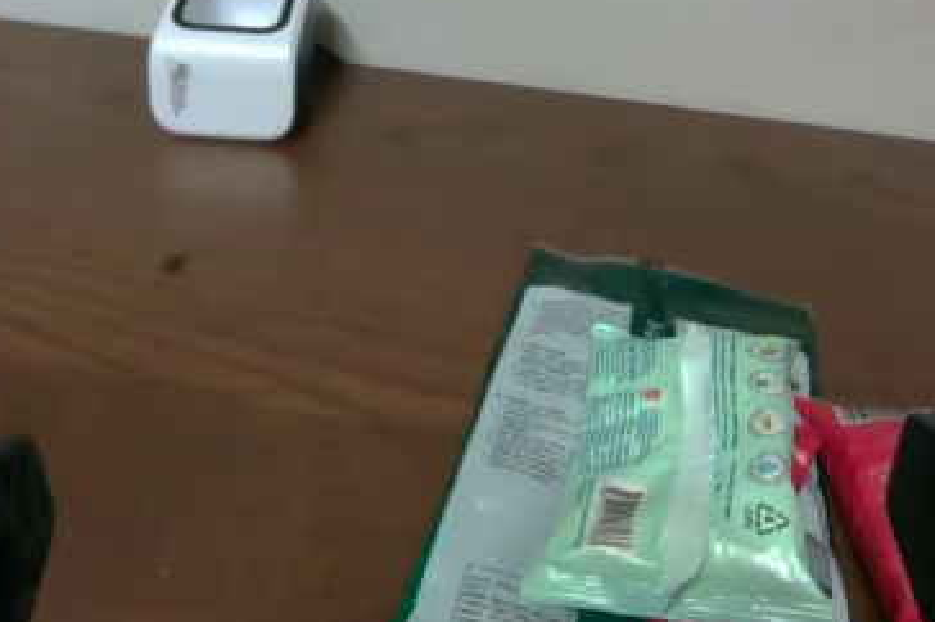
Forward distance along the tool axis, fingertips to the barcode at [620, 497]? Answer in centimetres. 13.0
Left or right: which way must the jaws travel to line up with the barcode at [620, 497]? right
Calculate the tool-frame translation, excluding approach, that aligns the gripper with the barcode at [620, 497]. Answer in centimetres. 5.2 to the right, then 12.7 down
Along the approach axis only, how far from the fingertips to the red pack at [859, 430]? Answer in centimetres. 17.1
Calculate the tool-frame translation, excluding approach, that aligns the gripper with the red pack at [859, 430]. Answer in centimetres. 14.8 to the right, then 13.4 down
